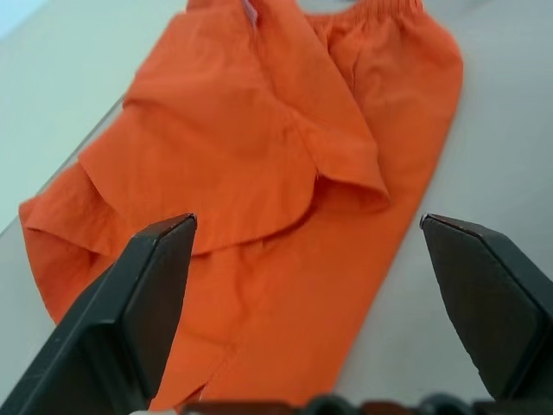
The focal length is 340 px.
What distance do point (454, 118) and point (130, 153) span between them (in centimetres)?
22.8

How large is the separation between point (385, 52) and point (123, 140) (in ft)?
0.68

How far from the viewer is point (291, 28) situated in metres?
0.26

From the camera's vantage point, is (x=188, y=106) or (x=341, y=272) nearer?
(x=341, y=272)

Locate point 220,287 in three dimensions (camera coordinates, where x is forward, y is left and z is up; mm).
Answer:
(193, 31, -45)

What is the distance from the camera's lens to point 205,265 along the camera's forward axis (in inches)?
8.10

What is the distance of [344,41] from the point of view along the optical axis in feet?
0.87

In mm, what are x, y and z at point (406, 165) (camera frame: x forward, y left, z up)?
(196, -75, 25)

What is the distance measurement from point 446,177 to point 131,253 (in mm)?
183

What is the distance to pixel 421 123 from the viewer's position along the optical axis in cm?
20.7

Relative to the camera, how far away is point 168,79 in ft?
0.86

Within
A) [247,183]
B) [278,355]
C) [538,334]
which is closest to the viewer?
[538,334]

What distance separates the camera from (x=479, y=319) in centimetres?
7.4

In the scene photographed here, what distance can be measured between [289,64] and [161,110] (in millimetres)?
103

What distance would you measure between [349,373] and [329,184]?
102 millimetres

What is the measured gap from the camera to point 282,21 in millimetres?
264

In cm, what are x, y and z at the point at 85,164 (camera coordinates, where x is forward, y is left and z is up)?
(24.1, 13.5, 3.1)

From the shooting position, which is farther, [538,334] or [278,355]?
[278,355]

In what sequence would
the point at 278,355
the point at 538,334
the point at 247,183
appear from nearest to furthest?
the point at 538,334
the point at 278,355
the point at 247,183

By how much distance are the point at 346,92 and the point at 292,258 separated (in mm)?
120

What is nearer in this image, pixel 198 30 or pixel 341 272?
pixel 341 272

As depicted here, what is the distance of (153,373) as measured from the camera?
69 mm

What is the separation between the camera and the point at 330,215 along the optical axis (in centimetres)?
19.7
